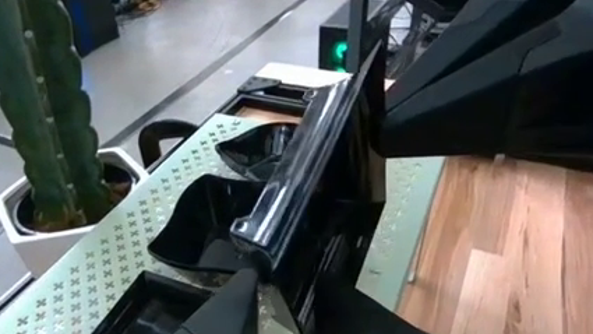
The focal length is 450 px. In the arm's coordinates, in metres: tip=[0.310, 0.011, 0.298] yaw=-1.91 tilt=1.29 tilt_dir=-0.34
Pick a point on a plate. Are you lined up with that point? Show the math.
Plate: at (307, 158)
Going straight down, the gripper lands at: (292, 295)
Gap right in the image: about 0.003 m
Gap up in the image: about 0.015 m
Image right, in the arm's axes = (cos(yaw), sin(yaw)) = (cos(-1.91), sin(-1.91)) = (-0.333, -0.943)
Image up, in the arm's axes = (-sin(yaw), cos(yaw)) = (0.943, -0.333)
Move = gap right * image right + gap up * image up = 0.003 * (-0.333, -0.943) + 0.015 * (0.943, -0.333) = (0.013, -0.008) m
Goal = tip + move = (0.310, 0.011) + (0.013, -0.008) = (0.323, 0.003) m
Distance to move = sqrt(0.013^2 + (-0.008)^2) = 0.015 m
Lined up (within 0.02 m)? 0.015 < 0.02, so yes
